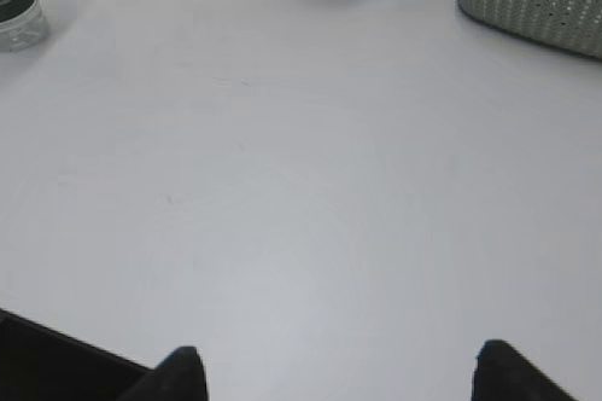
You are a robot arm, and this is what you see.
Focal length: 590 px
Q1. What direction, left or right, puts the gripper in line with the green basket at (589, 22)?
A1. Right

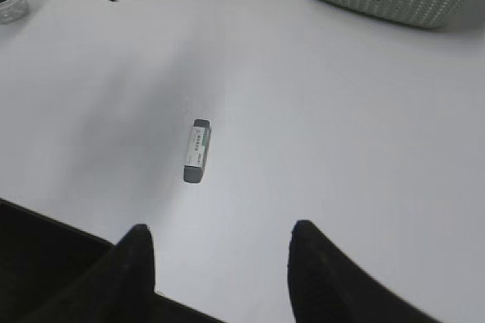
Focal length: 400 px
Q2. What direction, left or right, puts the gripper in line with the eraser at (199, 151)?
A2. Left

